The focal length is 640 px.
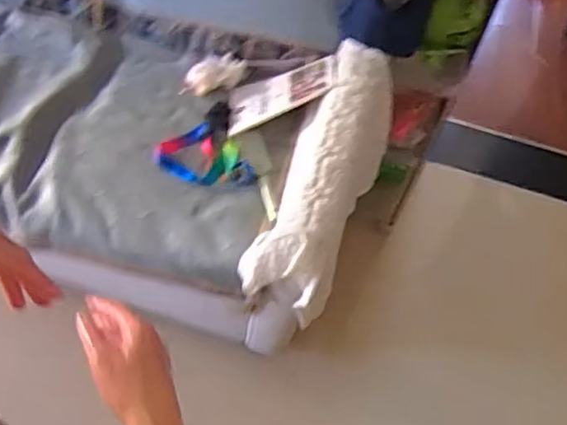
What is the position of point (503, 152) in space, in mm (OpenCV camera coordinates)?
(765, -209, 2255)

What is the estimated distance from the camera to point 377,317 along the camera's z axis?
2209 mm

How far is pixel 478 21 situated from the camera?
1.47m

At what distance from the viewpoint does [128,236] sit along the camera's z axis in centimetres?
136.5

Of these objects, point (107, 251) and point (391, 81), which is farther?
point (391, 81)

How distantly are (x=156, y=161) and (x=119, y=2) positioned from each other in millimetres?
552

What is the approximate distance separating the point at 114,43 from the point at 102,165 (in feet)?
1.31

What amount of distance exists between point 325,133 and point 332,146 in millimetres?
53

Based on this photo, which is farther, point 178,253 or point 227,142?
point 227,142

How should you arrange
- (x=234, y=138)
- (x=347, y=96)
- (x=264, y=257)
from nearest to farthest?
(x=264, y=257) → (x=347, y=96) → (x=234, y=138)

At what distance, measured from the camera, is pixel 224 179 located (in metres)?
1.39

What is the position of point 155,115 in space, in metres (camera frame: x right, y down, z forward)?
(-0.304, -0.229, 1.486)

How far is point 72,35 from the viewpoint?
5.230 feet

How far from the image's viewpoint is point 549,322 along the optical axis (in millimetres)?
2124

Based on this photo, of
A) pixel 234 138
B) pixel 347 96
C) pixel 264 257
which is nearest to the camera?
pixel 264 257

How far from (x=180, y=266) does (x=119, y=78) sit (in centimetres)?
55.5

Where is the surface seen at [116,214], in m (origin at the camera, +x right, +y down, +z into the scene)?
(-0.361, 0.004, 1.359)

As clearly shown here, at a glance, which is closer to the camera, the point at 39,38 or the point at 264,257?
the point at 264,257

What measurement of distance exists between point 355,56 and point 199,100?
38.9 centimetres

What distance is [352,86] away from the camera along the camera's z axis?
4.476ft

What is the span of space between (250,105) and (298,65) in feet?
0.57

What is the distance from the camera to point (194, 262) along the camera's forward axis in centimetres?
132.7

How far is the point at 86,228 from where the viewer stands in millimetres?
1358
